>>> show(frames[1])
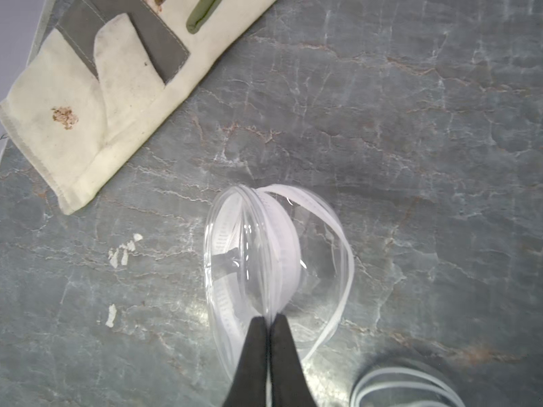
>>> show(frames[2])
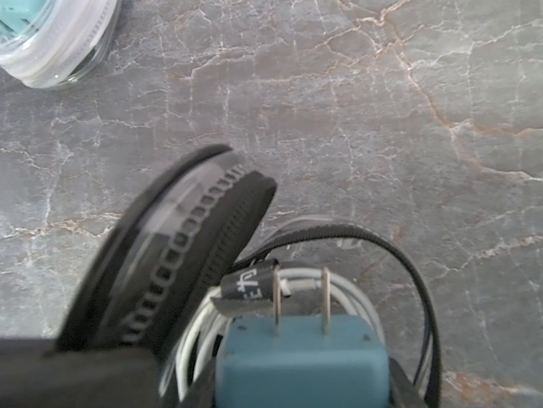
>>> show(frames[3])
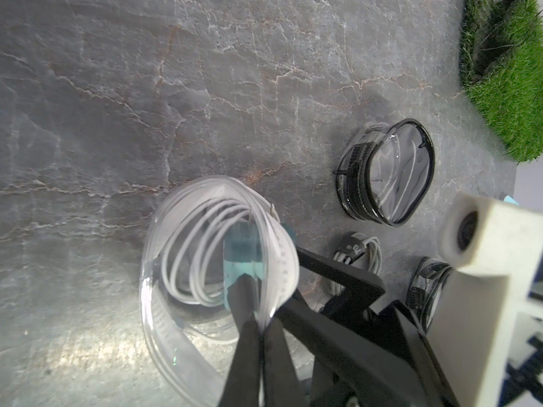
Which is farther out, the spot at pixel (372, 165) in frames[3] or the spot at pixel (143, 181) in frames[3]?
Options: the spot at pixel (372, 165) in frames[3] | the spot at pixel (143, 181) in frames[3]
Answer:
the spot at pixel (372, 165) in frames[3]
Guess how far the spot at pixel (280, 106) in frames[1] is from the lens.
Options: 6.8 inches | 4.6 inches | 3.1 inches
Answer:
6.8 inches
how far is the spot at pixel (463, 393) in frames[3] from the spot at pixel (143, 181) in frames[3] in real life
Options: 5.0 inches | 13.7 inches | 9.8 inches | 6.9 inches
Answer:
6.9 inches
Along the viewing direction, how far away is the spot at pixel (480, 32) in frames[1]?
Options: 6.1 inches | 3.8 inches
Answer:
6.1 inches
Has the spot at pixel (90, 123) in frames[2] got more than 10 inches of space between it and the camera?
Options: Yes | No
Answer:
No
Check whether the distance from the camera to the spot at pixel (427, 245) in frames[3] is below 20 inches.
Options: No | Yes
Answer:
Yes
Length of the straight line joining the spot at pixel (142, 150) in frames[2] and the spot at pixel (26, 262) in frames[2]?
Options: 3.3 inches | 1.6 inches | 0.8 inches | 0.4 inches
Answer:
3.3 inches
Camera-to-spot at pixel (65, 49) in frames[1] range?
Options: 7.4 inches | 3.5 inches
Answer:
7.4 inches
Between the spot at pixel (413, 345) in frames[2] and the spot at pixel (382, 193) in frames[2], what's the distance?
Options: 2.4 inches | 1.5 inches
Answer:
2.4 inches
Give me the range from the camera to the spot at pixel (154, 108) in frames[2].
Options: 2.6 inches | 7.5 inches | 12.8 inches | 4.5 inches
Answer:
7.5 inches
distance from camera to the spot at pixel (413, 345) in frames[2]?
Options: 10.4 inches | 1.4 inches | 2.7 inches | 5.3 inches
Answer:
5.3 inches
